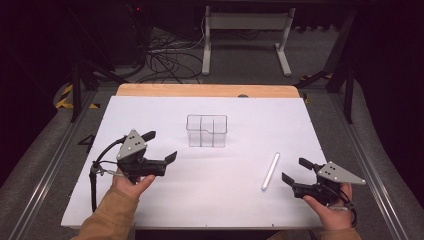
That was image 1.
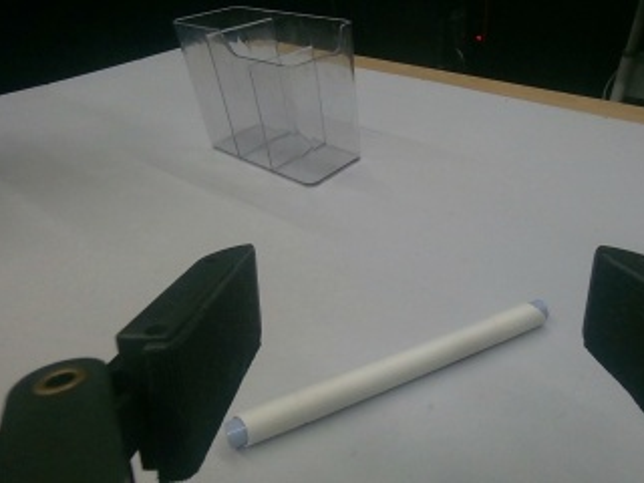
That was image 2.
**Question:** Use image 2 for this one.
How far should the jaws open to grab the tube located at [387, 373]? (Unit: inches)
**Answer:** 0.5 inches.

